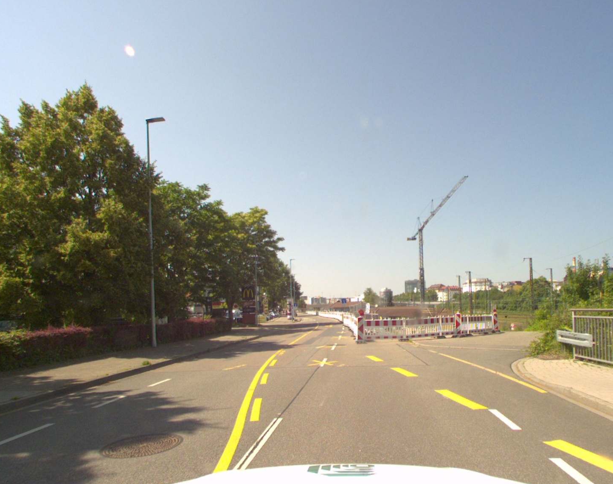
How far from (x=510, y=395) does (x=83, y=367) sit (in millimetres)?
11394

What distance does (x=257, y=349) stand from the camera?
17272 millimetres

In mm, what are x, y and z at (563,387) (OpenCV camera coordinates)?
(4399, 2442, 6452)

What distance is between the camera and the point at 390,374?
29.0ft

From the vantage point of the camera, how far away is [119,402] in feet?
24.0

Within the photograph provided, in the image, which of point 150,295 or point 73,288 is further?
point 150,295

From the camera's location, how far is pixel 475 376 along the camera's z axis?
8259 millimetres

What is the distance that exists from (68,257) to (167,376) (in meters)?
7.17

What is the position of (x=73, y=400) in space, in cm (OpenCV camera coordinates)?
(-452, 305, 796)

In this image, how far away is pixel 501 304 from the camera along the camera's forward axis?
1126 inches

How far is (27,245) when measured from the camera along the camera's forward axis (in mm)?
15628

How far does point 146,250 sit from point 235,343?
616cm

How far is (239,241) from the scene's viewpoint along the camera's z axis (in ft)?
147

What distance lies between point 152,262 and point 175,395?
12.3 m

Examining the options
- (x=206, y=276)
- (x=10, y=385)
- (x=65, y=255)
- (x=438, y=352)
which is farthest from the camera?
(x=206, y=276)

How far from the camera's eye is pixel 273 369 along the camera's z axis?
1046 cm

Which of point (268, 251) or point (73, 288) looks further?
point (268, 251)

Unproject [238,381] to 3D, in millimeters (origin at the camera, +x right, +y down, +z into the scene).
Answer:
(-1457, 3012, 8734)

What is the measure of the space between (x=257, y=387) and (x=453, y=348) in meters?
8.95

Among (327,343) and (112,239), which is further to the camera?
(327,343)

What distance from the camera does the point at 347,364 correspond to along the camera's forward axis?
11.0m

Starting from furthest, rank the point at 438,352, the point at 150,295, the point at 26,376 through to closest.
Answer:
the point at 150,295
the point at 438,352
the point at 26,376

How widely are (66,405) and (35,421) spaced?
119 centimetres
